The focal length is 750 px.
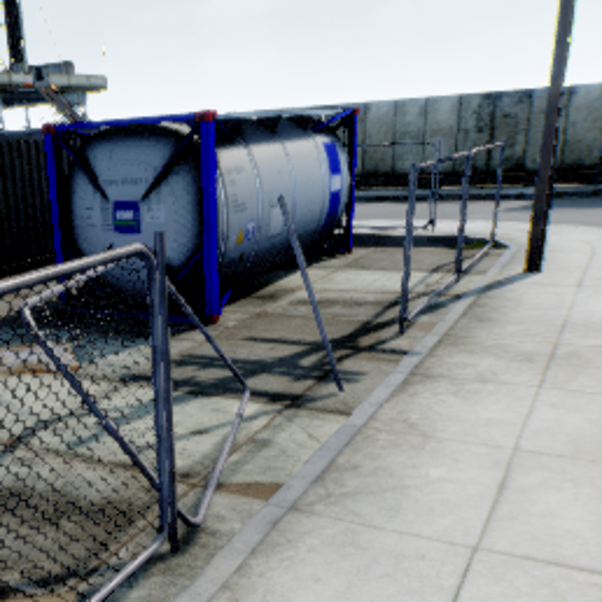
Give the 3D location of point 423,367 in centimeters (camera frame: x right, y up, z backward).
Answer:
(136, -85, -939)

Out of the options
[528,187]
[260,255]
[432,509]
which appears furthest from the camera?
[528,187]

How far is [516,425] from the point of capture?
7.58m

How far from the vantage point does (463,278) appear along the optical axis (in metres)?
14.7

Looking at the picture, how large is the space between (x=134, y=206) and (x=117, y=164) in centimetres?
69

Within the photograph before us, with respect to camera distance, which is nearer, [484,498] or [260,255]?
[484,498]

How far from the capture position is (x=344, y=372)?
9.19m

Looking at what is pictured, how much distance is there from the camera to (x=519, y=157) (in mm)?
32515

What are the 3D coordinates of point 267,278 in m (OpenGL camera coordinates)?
(-0.75, 0.37, -15.10)

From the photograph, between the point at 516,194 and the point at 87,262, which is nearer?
the point at 87,262

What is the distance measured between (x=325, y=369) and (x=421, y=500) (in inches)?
136

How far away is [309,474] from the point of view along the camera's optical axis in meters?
6.36

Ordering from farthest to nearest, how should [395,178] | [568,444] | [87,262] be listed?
[395,178] → [568,444] → [87,262]

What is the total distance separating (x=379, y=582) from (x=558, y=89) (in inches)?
452

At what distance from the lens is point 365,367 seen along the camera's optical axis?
9382mm

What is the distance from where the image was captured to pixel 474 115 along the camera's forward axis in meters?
32.8

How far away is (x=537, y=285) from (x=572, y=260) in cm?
267

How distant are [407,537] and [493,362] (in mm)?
4525

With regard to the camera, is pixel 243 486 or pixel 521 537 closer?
pixel 521 537

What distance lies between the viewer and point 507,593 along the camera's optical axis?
4772 millimetres

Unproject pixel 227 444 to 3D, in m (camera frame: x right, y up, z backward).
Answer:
(-0.67, -1.31, -6.73)

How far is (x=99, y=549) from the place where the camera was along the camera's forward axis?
498 centimetres

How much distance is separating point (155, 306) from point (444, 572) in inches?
100
